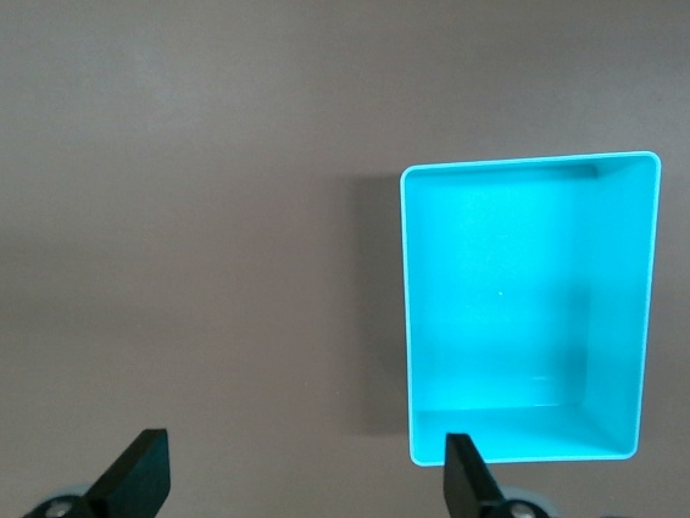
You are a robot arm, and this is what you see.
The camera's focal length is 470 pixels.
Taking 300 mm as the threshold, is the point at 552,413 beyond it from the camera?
yes

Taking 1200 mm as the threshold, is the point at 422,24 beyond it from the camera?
no

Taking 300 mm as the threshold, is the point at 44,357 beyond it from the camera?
yes

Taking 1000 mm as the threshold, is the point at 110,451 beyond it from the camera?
no

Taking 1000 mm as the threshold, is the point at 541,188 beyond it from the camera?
no

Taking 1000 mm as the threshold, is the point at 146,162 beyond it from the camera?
no

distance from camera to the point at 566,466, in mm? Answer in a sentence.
It's roughly 608 mm from the lens.

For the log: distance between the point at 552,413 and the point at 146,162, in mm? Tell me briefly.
roughly 573 mm

